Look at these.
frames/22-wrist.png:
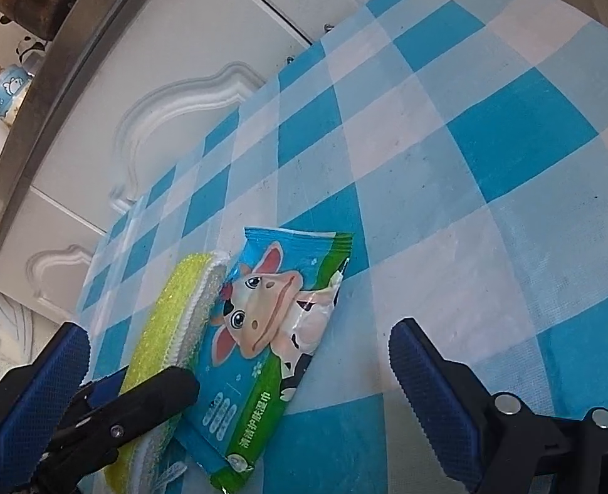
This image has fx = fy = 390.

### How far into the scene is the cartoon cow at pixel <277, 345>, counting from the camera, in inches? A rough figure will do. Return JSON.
{"estimate_in": 6}

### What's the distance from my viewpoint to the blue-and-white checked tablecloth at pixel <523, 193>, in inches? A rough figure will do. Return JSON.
{"estimate_in": 5}

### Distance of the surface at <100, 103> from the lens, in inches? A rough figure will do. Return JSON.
{"estimate_in": 15}

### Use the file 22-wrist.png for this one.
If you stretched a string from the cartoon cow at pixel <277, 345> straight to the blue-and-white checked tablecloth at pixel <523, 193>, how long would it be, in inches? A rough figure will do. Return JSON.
{"estimate_in": 4}

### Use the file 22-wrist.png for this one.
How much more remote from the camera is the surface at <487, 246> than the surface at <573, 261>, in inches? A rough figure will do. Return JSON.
{"estimate_in": 1}

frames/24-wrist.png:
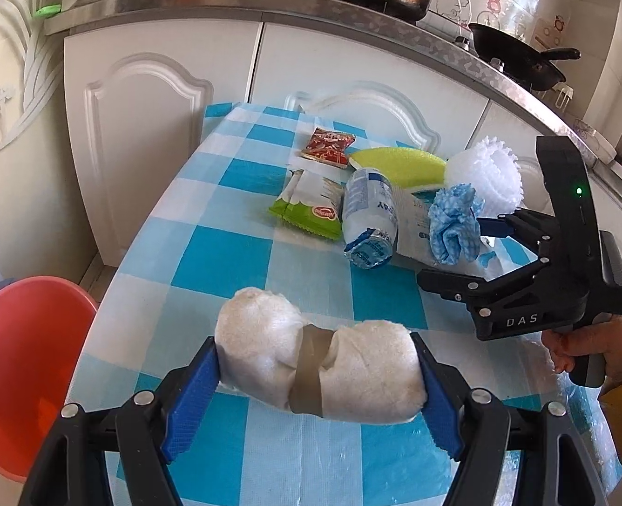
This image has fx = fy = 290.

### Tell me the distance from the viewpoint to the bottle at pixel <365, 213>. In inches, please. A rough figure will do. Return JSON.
{"estimate_in": 8}

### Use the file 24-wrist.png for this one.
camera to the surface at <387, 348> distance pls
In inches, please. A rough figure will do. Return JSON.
{"estimate_in": 4}

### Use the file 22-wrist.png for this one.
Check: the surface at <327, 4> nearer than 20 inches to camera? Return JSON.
{"estimate": true}

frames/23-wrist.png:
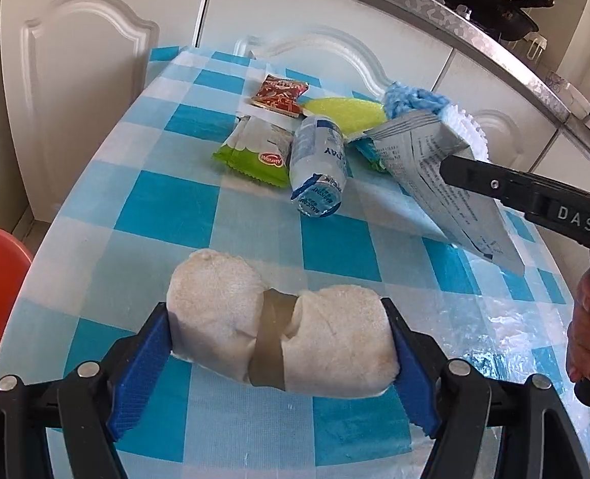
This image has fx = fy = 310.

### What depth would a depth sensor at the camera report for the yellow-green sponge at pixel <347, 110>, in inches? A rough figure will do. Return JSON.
{"estimate_in": 12}

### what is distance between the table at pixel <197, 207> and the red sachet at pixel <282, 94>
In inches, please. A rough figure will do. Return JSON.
{"estimate_in": 8}

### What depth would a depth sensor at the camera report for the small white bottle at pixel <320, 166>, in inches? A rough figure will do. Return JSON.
{"estimate_in": 8}

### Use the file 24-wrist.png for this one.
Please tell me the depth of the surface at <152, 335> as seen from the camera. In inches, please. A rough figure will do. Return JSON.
{"estimate_in": 5}

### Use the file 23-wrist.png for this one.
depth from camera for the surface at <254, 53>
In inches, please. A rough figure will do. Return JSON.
{"estimate_in": 16}

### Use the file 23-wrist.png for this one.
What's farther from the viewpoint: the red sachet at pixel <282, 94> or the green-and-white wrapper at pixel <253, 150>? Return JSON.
{"estimate": "red sachet"}

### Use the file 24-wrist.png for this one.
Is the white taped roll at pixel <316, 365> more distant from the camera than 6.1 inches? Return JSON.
{"estimate": false}

